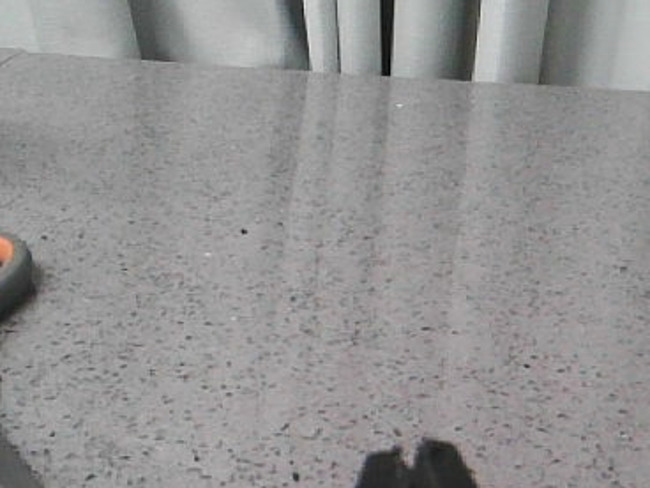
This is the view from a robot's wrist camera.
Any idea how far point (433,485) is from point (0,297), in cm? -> It's about 22.6 cm.
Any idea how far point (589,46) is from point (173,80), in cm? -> It's about 29.1 cm.
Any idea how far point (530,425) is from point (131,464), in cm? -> It's about 11.0 cm.
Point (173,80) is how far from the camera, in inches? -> Roughly 21.9 in from the viewpoint.
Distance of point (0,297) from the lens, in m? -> The camera is 0.292 m from point (0,297).
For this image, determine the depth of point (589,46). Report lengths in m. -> Its depth is about 0.614 m.
